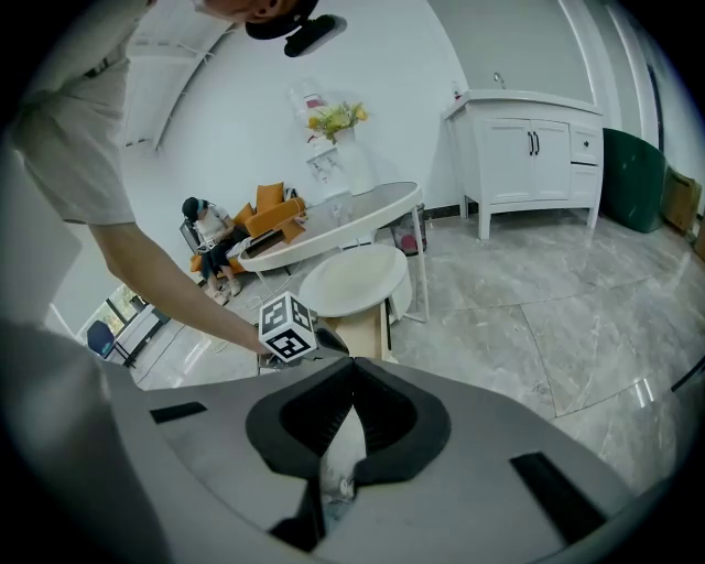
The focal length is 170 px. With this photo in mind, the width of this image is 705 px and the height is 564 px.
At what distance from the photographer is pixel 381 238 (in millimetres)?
1321

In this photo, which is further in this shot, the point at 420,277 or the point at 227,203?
the point at 227,203

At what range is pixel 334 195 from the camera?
3.650 feet

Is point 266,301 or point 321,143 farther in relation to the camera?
point 266,301

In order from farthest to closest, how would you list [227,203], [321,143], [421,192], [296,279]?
[227,203]
[296,279]
[321,143]
[421,192]

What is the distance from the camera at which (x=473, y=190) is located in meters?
0.837

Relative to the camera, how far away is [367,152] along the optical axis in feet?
3.716

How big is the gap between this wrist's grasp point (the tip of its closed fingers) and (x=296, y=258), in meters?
0.207

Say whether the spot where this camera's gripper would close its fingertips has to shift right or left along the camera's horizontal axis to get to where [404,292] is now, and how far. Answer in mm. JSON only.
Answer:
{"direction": "right", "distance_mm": 174}

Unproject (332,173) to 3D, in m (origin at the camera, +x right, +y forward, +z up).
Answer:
(-0.162, 1.036, 0.680)

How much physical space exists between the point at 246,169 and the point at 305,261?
1255 millimetres

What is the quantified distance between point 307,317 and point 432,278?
649 mm

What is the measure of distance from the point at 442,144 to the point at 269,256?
1363 mm

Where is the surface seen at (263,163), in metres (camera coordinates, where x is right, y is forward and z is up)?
(-0.917, 1.360, 1.089)

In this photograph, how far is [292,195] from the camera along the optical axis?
1478 millimetres

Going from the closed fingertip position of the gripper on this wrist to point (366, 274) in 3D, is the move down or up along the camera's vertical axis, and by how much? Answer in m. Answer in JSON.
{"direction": "up", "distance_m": 0.045}

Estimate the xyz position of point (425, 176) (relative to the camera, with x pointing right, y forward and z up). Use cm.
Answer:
(54.2, 112.7, 74.2)

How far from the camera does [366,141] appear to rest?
108.1cm

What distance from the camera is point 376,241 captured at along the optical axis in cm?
130.3

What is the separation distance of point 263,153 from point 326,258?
123.7cm

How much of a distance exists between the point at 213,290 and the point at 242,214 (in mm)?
882

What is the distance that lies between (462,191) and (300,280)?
1.387 m

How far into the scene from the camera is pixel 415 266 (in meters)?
0.864

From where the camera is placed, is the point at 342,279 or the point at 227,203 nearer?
the point at 342,279

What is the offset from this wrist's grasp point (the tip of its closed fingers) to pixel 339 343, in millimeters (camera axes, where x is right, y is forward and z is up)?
(-27, 237, -100)

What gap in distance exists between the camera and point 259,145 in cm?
125.2

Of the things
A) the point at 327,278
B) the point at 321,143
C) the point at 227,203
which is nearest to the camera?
the point at 327,278
